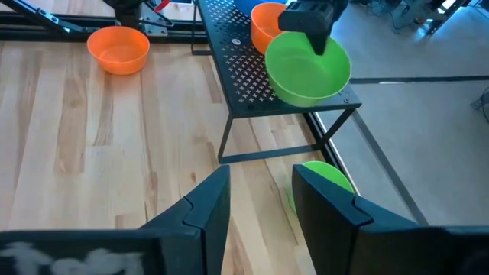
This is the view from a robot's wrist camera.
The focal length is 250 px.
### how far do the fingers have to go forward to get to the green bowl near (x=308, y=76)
Around 296 mm to go.

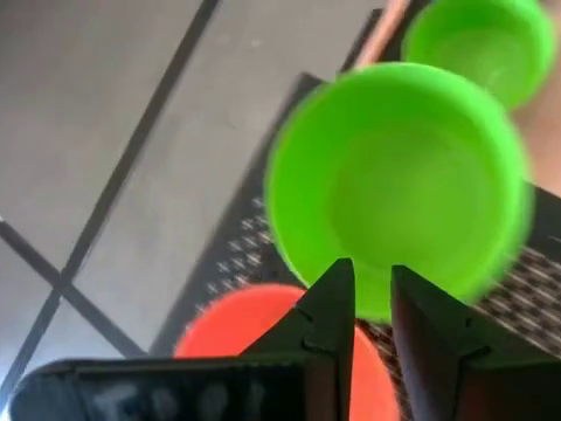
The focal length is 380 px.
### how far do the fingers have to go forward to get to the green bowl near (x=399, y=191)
Around 107 mm to go.

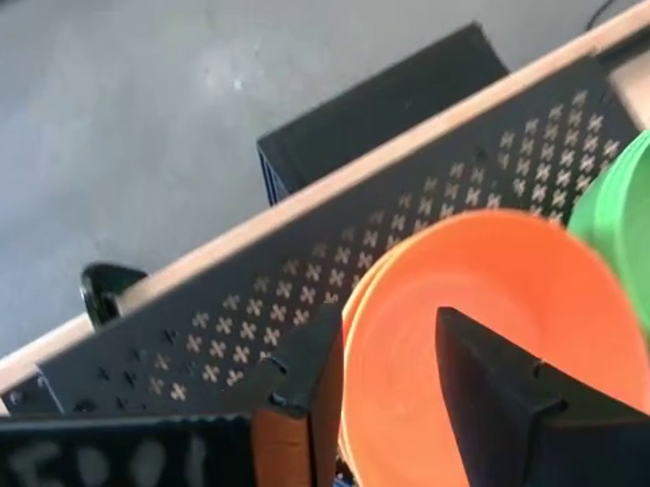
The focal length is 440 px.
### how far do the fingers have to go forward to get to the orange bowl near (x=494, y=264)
Around 66 mm to go.

